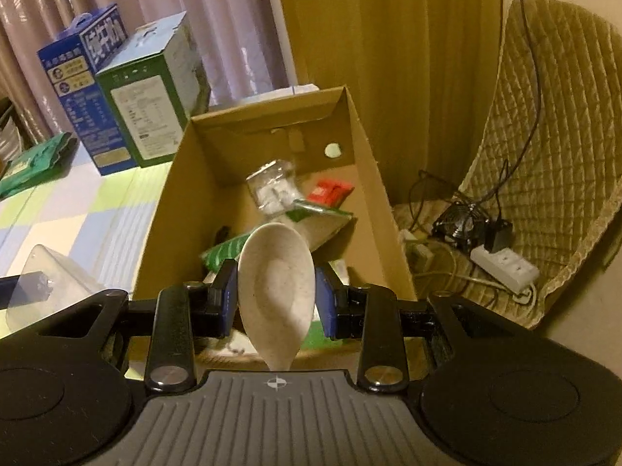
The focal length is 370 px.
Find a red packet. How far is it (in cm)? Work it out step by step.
Location: (328, 192)
Edges: (315, 187), (346, 197)
Span in pixels = sqrt((346 - 315)^2 + (197 - 187)^2) = 33 px
True span: about 4.3 cm
Depth = focal length * true span / span in pixels = 370 * 4.3 / 33 = 48.2 cm
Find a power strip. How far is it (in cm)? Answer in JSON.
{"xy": [504, 267], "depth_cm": 62.0}
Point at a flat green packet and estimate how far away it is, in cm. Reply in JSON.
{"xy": [32, 162], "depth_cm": 68.9}
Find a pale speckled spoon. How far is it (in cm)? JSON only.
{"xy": [277, 278], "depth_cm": 14.5}
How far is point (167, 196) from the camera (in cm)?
37.4
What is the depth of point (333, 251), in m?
0.426
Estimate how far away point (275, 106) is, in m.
0.463
